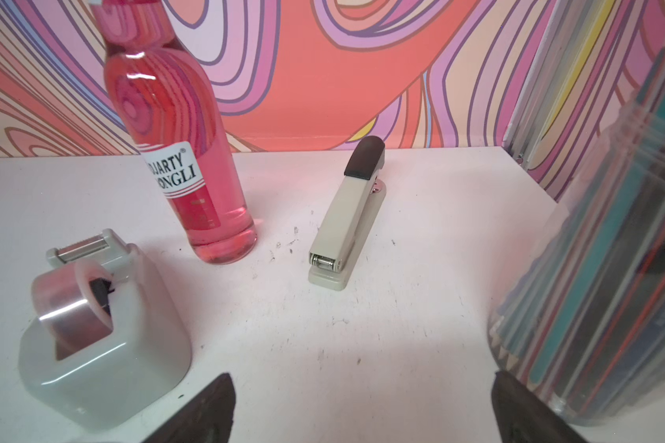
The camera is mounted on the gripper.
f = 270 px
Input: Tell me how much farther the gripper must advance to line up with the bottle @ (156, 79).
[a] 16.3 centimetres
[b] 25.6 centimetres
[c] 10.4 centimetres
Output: c
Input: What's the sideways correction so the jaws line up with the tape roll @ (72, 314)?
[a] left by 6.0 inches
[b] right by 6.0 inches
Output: a
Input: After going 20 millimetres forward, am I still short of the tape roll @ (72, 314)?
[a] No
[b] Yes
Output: b
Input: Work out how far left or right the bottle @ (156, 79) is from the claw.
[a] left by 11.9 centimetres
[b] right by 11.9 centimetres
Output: a
